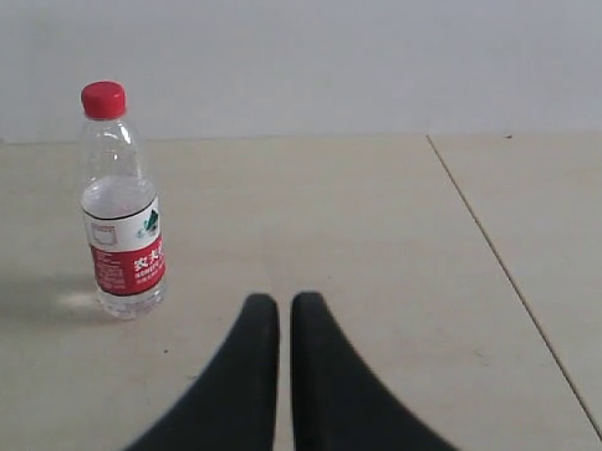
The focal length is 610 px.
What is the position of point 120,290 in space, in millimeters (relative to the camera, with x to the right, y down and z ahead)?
(-163, 58, 560)

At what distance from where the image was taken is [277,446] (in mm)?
103

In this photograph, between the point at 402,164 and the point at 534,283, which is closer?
the point at 534,283

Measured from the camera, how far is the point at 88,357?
1.842ft

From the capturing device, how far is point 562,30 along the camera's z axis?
0.798m

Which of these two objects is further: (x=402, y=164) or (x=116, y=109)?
(x=402, y=164)

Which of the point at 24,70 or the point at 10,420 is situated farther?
the point at 24,70

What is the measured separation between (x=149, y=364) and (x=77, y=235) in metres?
0.209

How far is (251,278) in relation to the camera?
2.136ft

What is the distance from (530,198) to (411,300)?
26.0 centimetres

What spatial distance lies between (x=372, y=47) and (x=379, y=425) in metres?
0.757

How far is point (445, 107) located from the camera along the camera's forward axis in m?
0.862

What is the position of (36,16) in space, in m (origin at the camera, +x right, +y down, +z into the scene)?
(-0.313, -0.247, 0.708)

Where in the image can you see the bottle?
(122,204)

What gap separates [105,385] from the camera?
0.539 metres

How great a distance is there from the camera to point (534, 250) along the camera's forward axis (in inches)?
27.79

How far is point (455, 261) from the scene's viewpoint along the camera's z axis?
0.687 meters

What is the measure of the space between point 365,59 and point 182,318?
0.415 m
